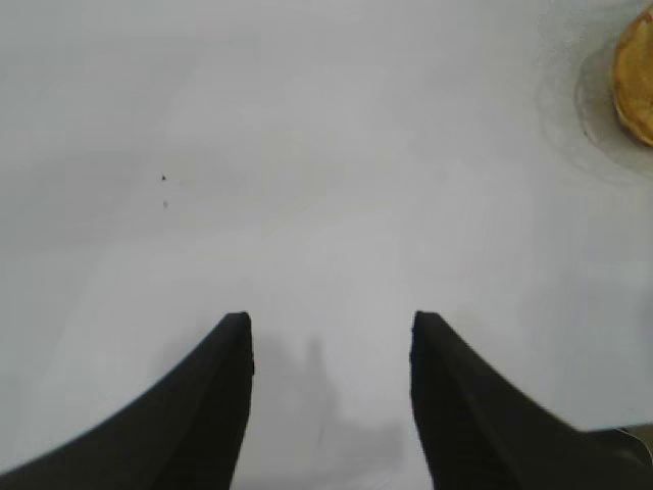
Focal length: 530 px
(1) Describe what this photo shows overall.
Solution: A mostly bare, pale, slightly glossy surface fills the view, with two dark gripper fingers reaching in from the bottom. At the upper right edge, a golden-brown item on what looks like a clear dish is partly cut off by the frame.
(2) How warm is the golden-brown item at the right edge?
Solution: The photo can't show its temperature, so there is no way to tell.
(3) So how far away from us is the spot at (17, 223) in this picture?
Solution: 0.337 meters
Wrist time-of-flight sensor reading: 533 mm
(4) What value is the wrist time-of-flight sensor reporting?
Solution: The wrist time-of-flight sensor is reporting 533 mm.
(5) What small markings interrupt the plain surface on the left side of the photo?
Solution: There are a couple of tiny dark specks on the pale surface.
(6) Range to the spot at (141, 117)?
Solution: 0.355 meters
